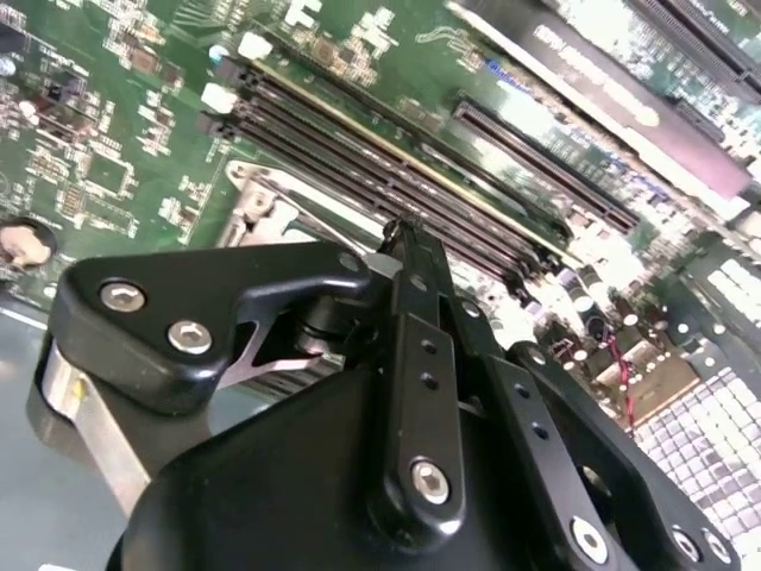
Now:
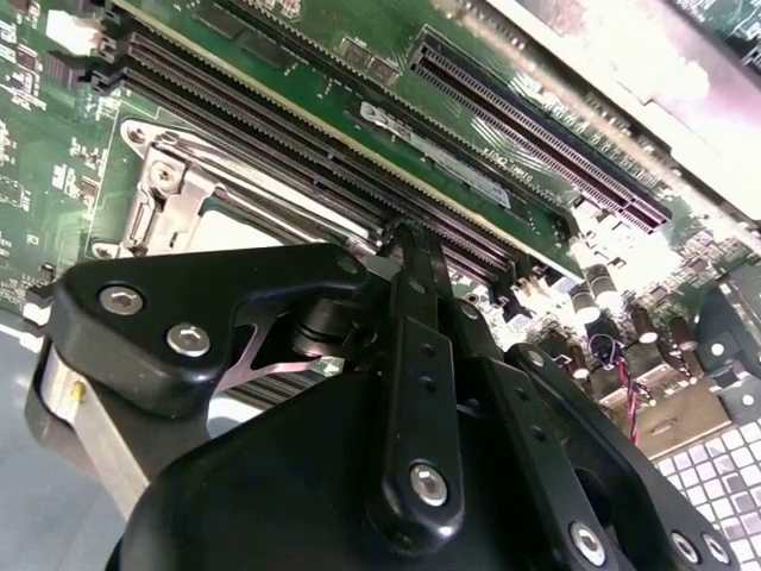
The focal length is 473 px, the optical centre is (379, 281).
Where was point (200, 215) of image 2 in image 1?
[282, 235]
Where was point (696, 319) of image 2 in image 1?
[664, 308]
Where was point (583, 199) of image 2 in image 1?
[573, 211]
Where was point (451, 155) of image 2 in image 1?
[481, 180]
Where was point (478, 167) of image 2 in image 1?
[500, 189]
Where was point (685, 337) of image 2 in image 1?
[658, 318]
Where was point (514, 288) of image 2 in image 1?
[527, 282]
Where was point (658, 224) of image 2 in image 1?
[630, 227]
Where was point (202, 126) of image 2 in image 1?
[293, 164]
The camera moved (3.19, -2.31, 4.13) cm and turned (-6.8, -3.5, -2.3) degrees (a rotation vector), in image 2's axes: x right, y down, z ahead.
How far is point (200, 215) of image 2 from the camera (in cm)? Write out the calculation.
Same point in image 1: (282, 235)
Lens distortion: small
Without the rotation = (282, 235) rotated by (6.8, 3.5, 2.3) degrees = (313, 175)
Parallax in x = 313 − 200 = 113 px
Pixels from centre = 313 − 379 = -66 px
Depth = (focal length × move right − pixels from centre × move ahead) ÷ parallax = (473 × 3.19 − (-66) × 4.13) ÷ 113 = (1508.87 − (-272.58)) ÷ 113 = 1781.45 ÷ 113 = 15.8 cm
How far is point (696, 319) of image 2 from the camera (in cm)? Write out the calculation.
Same point in image 1: (664, 308)
Lens distortion: small
Without the rotation = (664, 308) rotated by (6.8, 3.5, 2.3) degrees = (704, 264)
Parallax in y = 264 − 319 = -55 px
Pixels from centre = 264 − 281 = -17 px
Depth = (focal length × move down − pixels from centre × move ahead) ÷ parallax = (473 × (-2.31) − (-17) × 4.13) ÷ (-55) = (-1092.63 − (-70.21)) ÷ (-55) = -1022.42 ÷ (-55) = 18.6 cm
